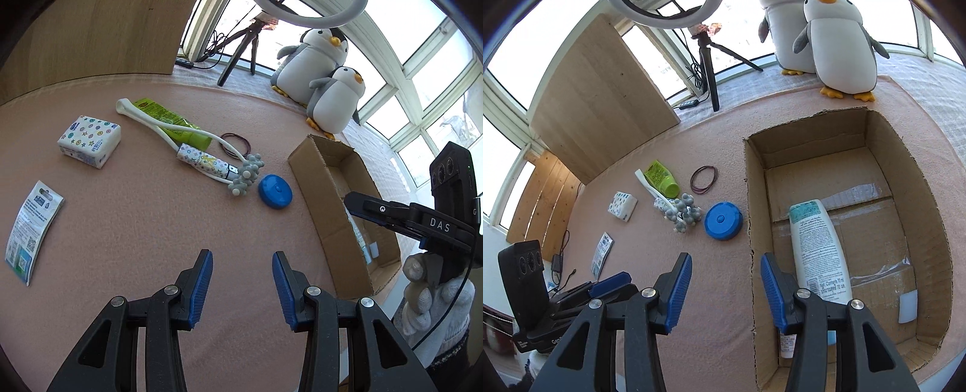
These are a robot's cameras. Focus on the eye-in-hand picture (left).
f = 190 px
Query: camera distance: the surface at x=167, y=297 less than the blue round case at x=274, y=195? (yes/no)
Result: yes
Query: camera distance: the surface at x=175, y=190 less than the surface at x=274, y=59? (yes/no)
Result: yes
Query: camera distance: the patterned tube at x=205, y=160 less than the surface at x=259, y=326? (yes/no)
Result: no
Query: camera distance: the tissue pack at x=89, y=140 less than the surface at x=354, y=243? (yes/no)
Result: yes
Query: camera distance: the surface at x=99, y=215 less than the surface at x=100, y=283? (yes/no)
Result: no
